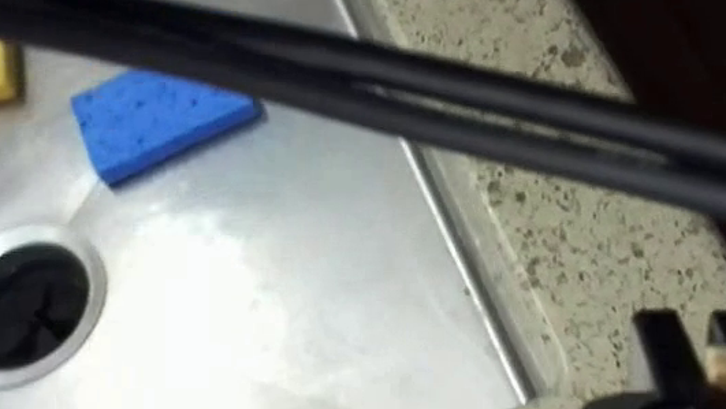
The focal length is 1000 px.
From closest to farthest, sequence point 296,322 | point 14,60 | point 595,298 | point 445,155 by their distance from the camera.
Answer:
point 595,298
point 445,155
point 296,322
point 14,60

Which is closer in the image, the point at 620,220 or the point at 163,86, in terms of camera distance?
the point at 620,220

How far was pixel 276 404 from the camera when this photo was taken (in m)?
0.595

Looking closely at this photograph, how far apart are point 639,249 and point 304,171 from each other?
0.995 ft

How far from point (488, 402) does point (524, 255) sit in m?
0.159

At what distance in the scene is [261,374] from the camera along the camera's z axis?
60.8 cm

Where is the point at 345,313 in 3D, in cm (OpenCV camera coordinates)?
(-1.0, 6.7, 61.4)

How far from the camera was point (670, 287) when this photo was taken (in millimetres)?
405

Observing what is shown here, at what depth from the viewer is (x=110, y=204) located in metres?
0.703

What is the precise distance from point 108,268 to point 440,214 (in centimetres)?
21.8

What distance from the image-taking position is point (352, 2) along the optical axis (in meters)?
0.723

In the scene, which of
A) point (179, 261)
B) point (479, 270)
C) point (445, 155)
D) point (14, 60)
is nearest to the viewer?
point (445, 155)

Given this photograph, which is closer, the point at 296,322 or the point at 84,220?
the point at 296,322

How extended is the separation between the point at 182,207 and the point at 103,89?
4.20 inches

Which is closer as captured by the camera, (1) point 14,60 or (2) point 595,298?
(2) point 595,298

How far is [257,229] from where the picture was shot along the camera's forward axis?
0.663m

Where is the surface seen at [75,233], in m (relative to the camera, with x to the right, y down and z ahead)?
(-0.185, 0.021, 0.697)

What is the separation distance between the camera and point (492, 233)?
446 mm

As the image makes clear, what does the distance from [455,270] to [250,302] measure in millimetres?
129

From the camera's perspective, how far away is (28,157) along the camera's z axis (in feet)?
2.421

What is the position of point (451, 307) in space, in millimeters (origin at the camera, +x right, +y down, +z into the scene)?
(53, 61, 596)

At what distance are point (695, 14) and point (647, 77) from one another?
0.143 metres

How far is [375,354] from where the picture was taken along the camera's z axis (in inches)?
23.41
